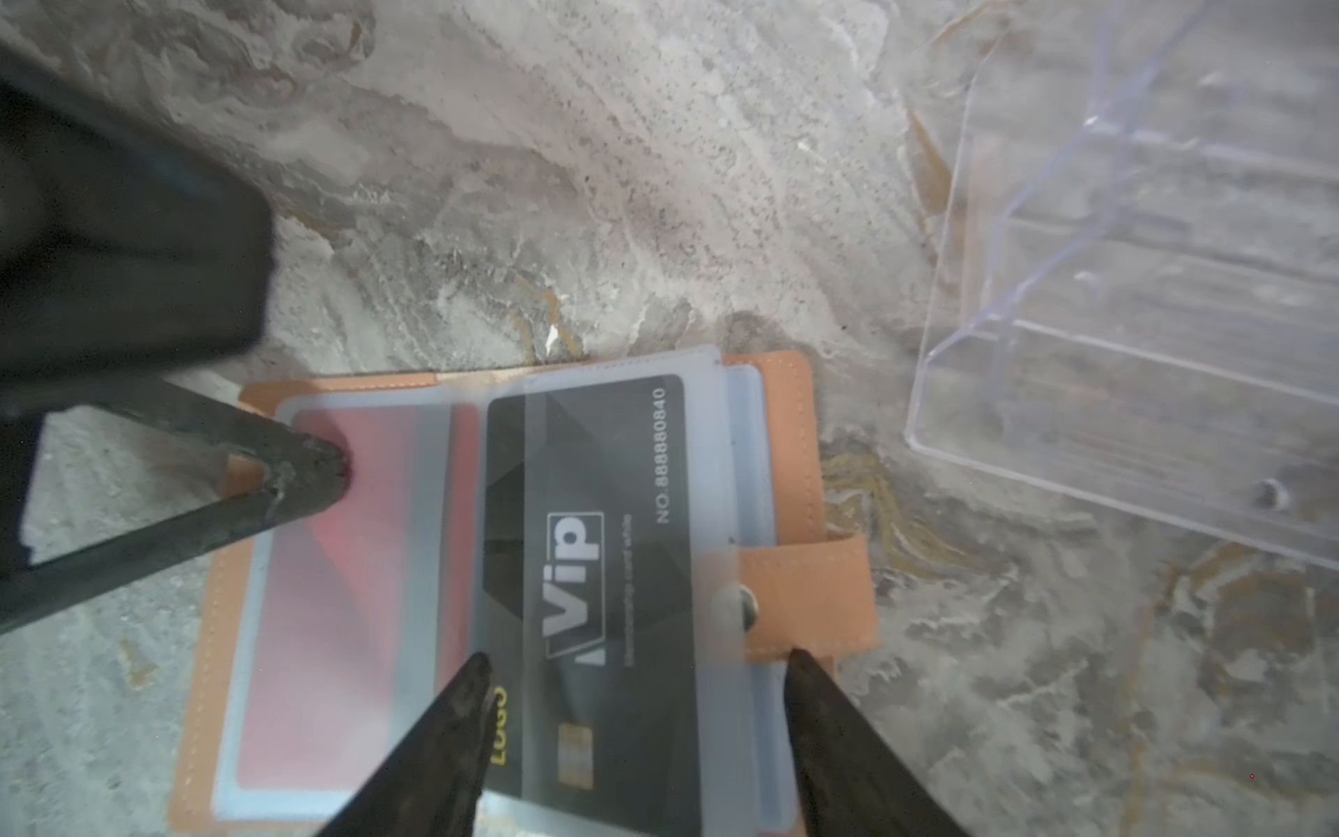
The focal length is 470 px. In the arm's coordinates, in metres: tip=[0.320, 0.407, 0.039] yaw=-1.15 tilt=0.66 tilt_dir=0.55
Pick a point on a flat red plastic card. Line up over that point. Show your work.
Flat red plastic card: pixel (347, 616)
Going straight down, the gripper lands at: (646, 677)
Gap right in the picture ~ -0.076 m
Gap up in the picture ~ 0.006 m
Picture right, in the arm's axes = (cos(yaw), sin(yaw)) = (cos(-1.15), sin(-1.15)) = (0.408, -0.913)
Picture up, in the arm's axes = (-sin(yaw), cos(yaw)) = (0.913, 0.408)
Move = gap right * picture right + gap up * picture up = -0.076 * (0.408, -0.913) + 0.006 * (0.913, 0.408) = (-0.026, 0.072) m
Goal = tip + move = (0.320, 0.407) + (-0.026, 0.072) = (0.294, 0.479) m
Length of the move = sqrt((-0.026)**2 + 0.072**2) = 0.077 m
Lined up to begin with (within 0.02 m)? 0.077 >= 0.02, so no
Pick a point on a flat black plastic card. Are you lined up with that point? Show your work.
Flat black plastic card: pixel (586, 508)
Going straight down, the gripper lands at: (646, 677)
Gap right in the picture ~ -0.014 m
Gap up in the picture ~ 0.032 m
Picture right, in the arm's axes = (cos(yaw), sin(yaw)) = (cos(-1.15), sin(-1.15)) = (0.408, -0.913)
Picture up, in the arm's axes = (-sin(yaw), cos(yaw)) = (0.913, 0.408)
Move = gap right * picture right + gap up * picture up = -0.014 * (0.408, -0.913) + 0.032 * (0.913, 0.408) = (0.024, 0.026) m
Goal = tip + move = (0.320, 0.407) + (0.024, 0.026) = (0.344, 0.433) m
Length of the move = sqrt(0.024**2 + 0.026**2) = 0.035 m
Lined up (within 0.02 m)? 0.035 >= 0.02, so no
